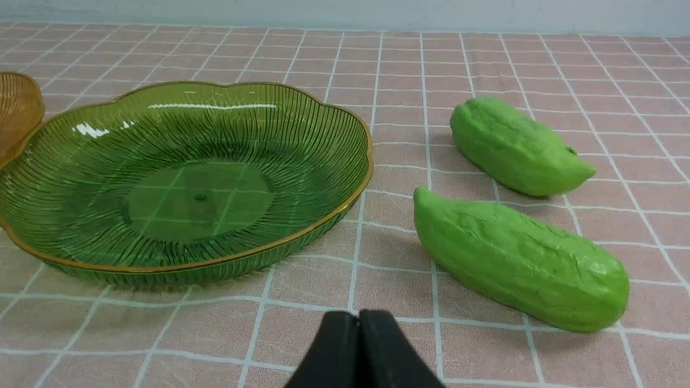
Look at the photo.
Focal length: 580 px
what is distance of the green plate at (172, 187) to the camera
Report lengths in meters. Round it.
0.44 m
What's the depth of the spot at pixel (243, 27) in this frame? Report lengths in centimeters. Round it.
75 cm
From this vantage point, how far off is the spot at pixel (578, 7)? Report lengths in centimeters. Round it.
72 cm
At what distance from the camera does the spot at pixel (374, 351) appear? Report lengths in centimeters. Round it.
10 cm
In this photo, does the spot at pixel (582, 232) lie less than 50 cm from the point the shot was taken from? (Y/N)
Y
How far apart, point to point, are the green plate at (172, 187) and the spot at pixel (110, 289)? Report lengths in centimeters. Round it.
11 cm
